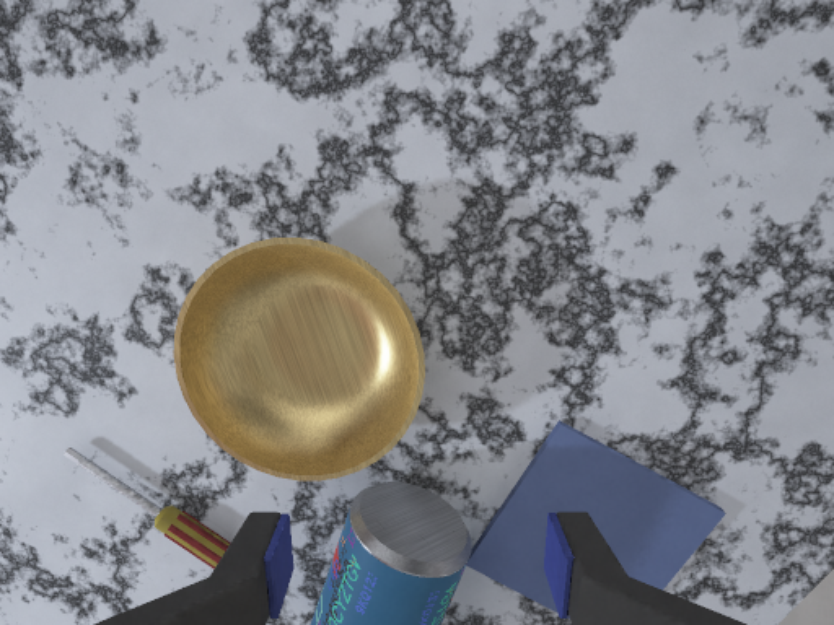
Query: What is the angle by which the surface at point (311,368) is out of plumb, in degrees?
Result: 90°
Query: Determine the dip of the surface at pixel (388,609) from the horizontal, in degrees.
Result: 1°
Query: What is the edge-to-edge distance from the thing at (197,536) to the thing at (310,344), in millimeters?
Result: 79 mm
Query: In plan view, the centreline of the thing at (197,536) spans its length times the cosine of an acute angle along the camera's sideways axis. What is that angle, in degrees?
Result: 37°
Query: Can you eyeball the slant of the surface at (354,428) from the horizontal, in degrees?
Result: 46°
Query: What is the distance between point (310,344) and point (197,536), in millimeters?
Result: 139 mm
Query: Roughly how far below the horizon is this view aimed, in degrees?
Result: 76°
